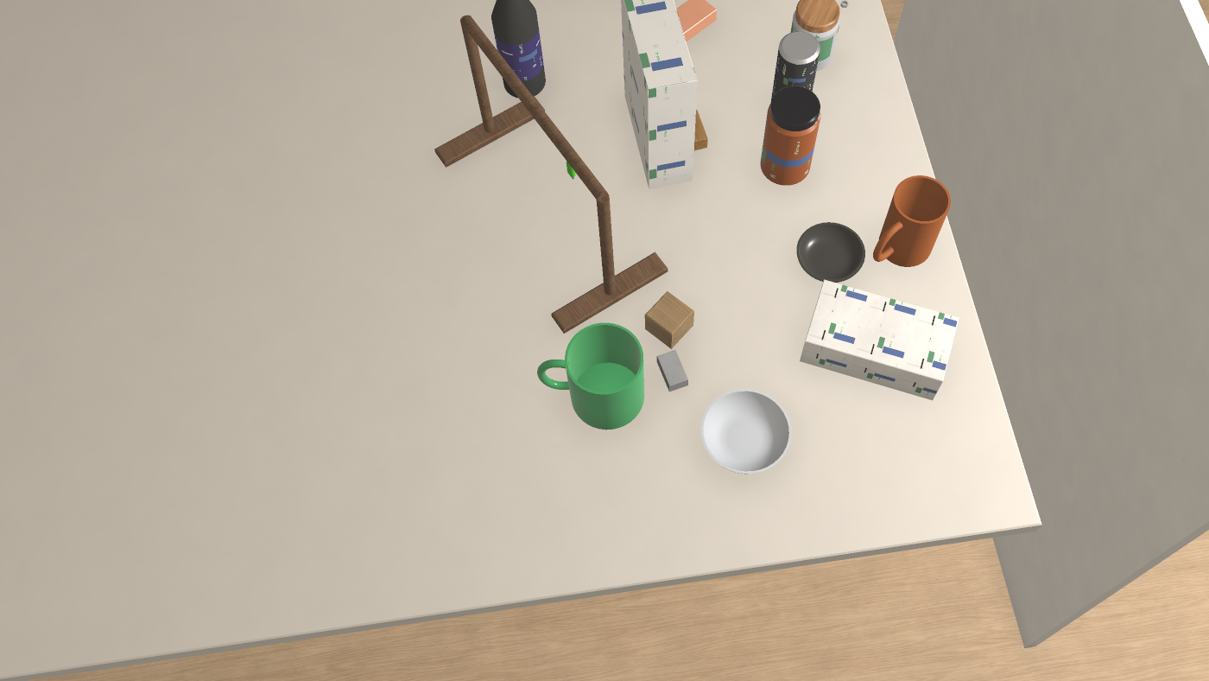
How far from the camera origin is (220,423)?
1.478 m

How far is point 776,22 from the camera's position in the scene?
1.711 m

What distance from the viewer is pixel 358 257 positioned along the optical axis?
1572 millimetres

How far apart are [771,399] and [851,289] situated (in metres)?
0.169

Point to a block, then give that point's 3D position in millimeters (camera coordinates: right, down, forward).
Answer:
[672,371], at (84, 38, 1463)

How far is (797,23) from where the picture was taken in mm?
1607

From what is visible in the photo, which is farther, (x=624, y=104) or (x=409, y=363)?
(x=624, y=104)

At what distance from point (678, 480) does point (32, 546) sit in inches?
30.59

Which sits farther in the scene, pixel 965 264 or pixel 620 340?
pixel 965 264

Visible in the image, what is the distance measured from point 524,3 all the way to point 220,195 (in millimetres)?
493

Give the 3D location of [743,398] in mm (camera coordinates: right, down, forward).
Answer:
(170, 71, 1445)

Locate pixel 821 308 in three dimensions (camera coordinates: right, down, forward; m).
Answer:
(0.265, -0.038, 1.446)

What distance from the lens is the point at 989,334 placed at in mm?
2115

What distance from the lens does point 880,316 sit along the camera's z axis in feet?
4.718

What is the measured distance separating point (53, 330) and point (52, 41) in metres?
0.484

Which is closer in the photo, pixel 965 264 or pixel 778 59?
pixel 778 59

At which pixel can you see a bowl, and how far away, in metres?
[831, 251], 1.542 metres

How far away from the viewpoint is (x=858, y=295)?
1451 millimetres

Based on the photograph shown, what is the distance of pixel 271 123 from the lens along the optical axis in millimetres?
1671
